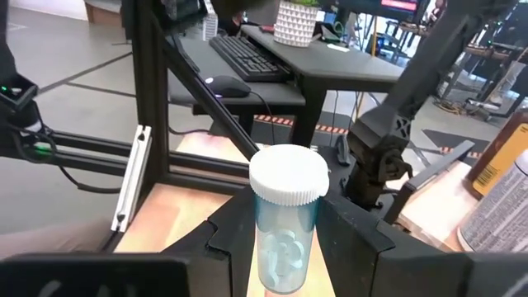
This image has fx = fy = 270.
[request] Can I get the width of the white cap near (289, 168)? Reply in plain English.
[reply] The width of the white cap near (289, 168) is 1.0 inches.
[request] Need the closer of the white cap near (289, 168) and the amber jar to the camera. Reply in plain English.
[reply] Measured from the camera, the closer of the white cap near (289, 168) and the amber jar is the white cap.
